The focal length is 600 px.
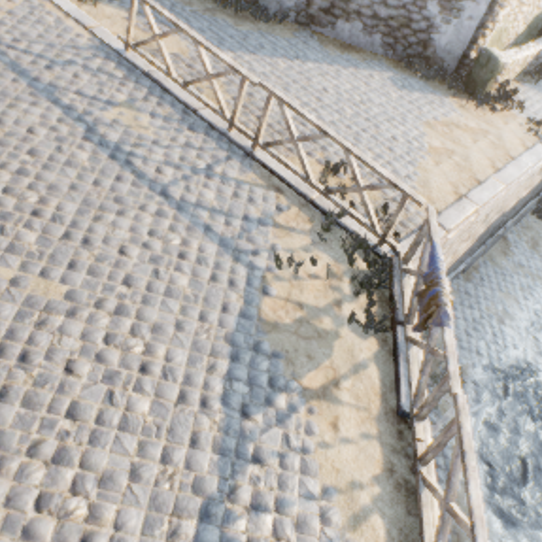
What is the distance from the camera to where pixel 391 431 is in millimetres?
7341

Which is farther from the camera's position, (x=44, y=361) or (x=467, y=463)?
(x=44, y=361)

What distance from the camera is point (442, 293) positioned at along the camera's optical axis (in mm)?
7543

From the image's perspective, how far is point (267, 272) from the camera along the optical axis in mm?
8715

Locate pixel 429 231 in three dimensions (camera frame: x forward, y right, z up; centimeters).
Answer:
(859, 230, 57)

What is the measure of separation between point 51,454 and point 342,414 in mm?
3280

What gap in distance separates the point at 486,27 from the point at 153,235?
11.4 metres

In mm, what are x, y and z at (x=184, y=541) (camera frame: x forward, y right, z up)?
(5756, -805, -2547)

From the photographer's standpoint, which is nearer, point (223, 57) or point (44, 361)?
point (44, 361)

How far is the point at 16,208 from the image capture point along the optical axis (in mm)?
8205

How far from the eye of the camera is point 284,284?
8649mm

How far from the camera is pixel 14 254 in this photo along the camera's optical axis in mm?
7642

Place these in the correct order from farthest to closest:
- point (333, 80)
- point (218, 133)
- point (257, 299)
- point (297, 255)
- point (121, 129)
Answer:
point (333, 80) > point (218, 133) > point (121, 129) > point (297, 255) > point (257, 299)

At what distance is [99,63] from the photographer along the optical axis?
11.5m

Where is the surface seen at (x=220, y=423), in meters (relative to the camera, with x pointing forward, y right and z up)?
(6.75, -0.55, -1.70)

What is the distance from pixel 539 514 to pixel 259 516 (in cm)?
744

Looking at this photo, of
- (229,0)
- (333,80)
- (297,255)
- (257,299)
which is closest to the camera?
(257,299)

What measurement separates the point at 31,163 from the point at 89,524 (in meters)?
5.40

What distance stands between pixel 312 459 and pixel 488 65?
12.4 m

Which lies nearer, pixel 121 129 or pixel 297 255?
pixel 297 255

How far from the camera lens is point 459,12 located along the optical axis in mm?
15140

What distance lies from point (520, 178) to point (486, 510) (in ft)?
23.3

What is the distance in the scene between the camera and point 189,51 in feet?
42.3
